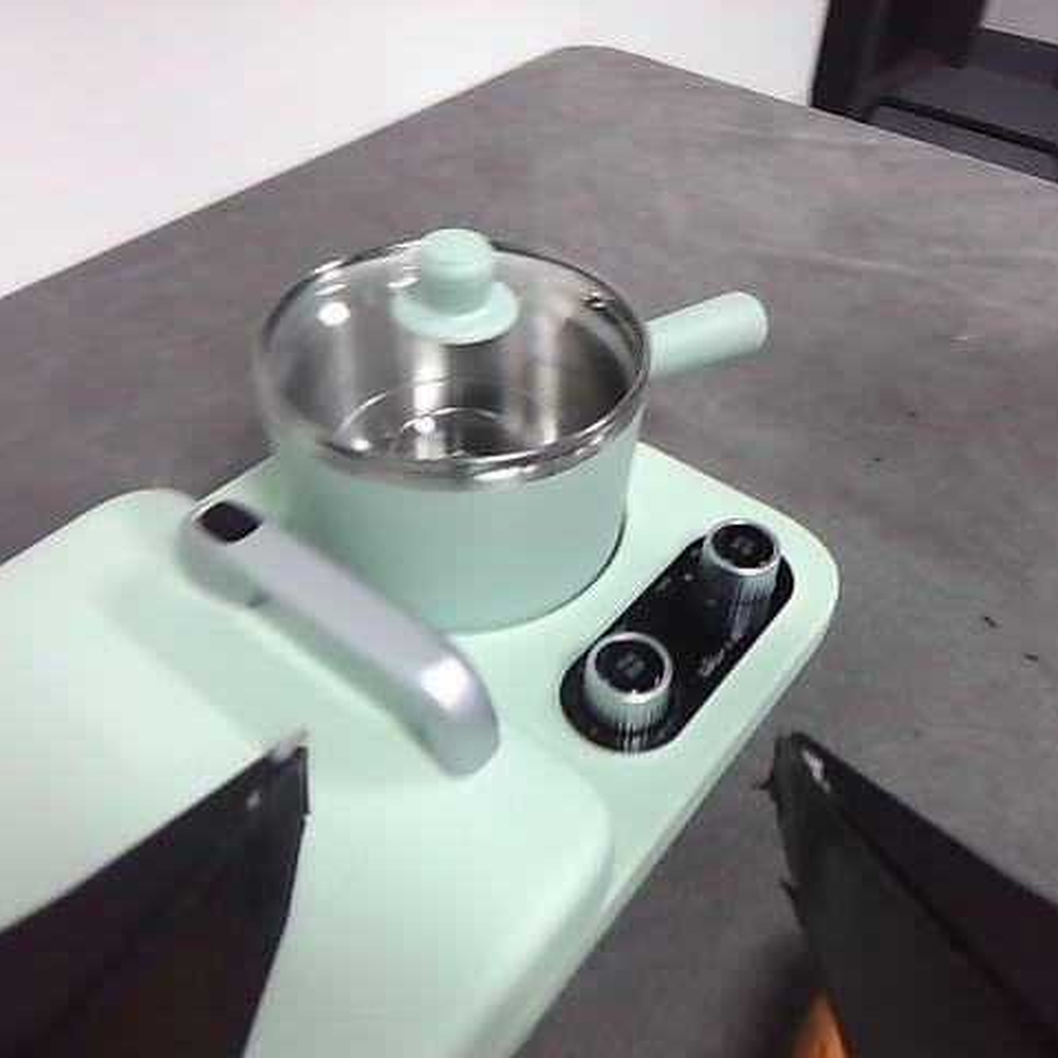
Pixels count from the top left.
Q1. Compared with 1 cm, is the knob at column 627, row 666 narrower?
[a] Yes
[b] No
A1. [b]

Q2. For a robot that picked up the knob, which way would it carry it to reach the lid, left or right in the frame?
[a] right
[b] left
A2. [b]

Q3. If someone slid the lid over to the knob, would it travel up or down in the frame?
[a] down
[b] up
A3. [a]

